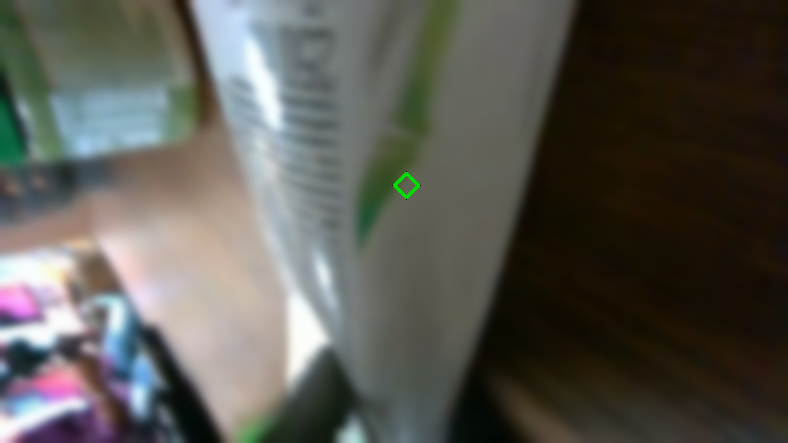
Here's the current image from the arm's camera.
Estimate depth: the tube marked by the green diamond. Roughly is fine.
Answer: I'd say 0.06 meters.
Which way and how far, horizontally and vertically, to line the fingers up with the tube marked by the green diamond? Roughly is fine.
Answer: Jog 0.00 meters right and 0.05 meters up.
